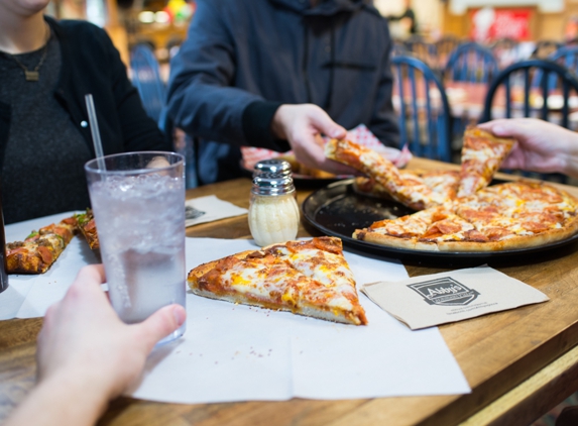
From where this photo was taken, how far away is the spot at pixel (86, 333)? 601 mm
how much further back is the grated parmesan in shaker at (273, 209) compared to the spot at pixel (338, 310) 177 mm
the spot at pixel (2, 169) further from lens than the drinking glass yes
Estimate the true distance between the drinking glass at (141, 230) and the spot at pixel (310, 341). 175 mm
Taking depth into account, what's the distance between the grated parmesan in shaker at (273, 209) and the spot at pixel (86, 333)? 332 mm
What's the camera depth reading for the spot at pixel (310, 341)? 684 mm
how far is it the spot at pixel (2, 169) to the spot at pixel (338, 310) 640 mm
